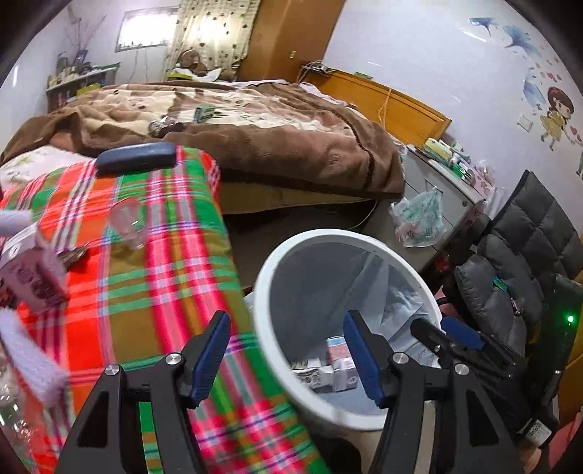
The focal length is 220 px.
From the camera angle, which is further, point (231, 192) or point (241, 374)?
point (231, 192)

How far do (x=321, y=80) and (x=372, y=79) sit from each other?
1.629 ft

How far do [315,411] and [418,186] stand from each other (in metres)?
0.960

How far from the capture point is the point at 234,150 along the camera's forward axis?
21.33 inches

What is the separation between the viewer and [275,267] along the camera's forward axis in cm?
21.9

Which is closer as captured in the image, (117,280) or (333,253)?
(117,280)

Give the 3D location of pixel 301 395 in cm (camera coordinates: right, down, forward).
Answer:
(1.0, 10.3, 14.3)

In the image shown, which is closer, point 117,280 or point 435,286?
point 117,280

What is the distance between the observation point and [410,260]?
3.109 feet

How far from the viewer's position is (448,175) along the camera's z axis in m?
0.696

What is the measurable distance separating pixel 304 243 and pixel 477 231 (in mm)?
568

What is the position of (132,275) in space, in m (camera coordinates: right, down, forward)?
(-0.143, 0.017, 0.168)

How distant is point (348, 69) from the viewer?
4.344ft

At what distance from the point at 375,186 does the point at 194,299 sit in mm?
872

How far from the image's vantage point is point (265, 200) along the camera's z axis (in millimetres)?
701

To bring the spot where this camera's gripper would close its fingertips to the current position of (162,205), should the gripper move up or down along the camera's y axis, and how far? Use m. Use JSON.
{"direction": "up", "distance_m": 0.096}

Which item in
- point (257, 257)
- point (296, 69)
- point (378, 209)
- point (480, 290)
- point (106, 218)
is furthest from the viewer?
point (296, 69)

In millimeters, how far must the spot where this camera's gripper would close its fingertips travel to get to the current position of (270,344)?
50

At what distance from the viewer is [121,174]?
0.843ft

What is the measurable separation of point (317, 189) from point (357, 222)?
14.37 inches

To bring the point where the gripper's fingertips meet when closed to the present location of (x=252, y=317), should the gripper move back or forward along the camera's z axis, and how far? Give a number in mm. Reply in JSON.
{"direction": "forward", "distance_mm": 54}

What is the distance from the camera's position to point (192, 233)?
222mm

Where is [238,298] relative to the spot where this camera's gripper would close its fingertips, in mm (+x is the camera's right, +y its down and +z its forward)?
(-44, 3, 62)

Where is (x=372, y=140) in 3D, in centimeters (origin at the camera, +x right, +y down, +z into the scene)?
(38.8, -53.5, 88.6)

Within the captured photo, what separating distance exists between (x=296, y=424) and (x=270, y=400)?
2.8cm

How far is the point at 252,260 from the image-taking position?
83.3 cm

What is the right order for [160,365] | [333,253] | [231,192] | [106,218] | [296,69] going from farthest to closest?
[296,69], [231,192], [333,253], [106,218], [160,365]
